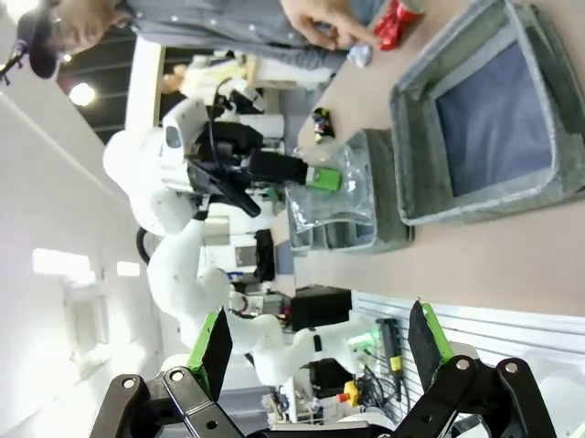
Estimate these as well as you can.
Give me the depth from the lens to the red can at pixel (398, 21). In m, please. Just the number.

0.48

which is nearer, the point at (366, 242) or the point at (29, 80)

point at (366, 242)

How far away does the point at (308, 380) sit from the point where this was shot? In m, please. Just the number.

3.15

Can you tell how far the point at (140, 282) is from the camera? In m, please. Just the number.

5.12

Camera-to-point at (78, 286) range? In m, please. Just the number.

2.69

